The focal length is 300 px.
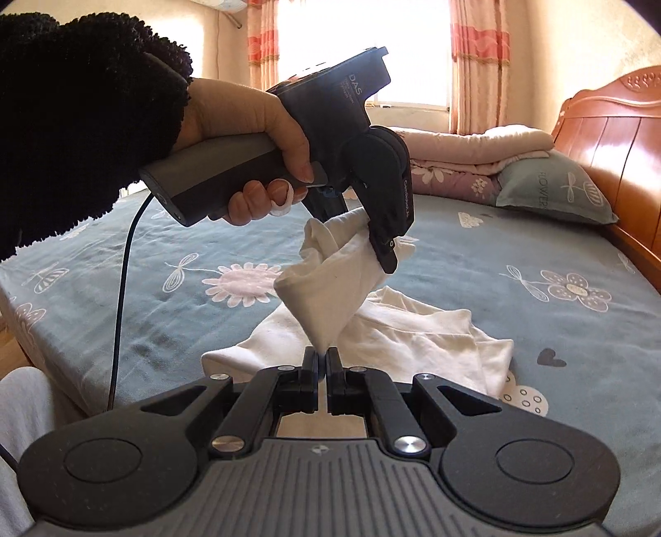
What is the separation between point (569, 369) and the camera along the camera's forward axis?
0.259m

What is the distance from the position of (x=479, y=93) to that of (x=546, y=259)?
2.070 meters

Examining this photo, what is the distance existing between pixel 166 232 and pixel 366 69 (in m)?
0.670

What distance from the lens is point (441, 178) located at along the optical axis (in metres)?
0.949

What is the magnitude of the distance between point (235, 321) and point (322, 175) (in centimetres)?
24.0

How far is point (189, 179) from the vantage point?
132 millimetres

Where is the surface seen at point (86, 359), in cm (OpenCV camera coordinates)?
(-30.0, 9.8, 30.5)

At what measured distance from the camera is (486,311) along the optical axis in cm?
37.7

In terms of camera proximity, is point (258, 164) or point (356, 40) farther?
point (356, 40)

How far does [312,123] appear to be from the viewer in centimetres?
16.0

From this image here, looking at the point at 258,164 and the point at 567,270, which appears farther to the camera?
the point at 567,270

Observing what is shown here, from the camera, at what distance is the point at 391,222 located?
0.225 m

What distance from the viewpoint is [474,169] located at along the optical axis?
92.4cm

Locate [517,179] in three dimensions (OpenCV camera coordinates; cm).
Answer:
(60.9, -32.0, 76.8)

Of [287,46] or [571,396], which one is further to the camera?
[287,46]

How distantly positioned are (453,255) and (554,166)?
628 mm

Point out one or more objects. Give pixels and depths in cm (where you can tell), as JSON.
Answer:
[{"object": "white garment", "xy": [331, 289]}, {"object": "black cable", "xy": [122, 289]}, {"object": "grey-green pillow", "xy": [554, 186], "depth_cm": 69.8}]

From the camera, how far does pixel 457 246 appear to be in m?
0.576
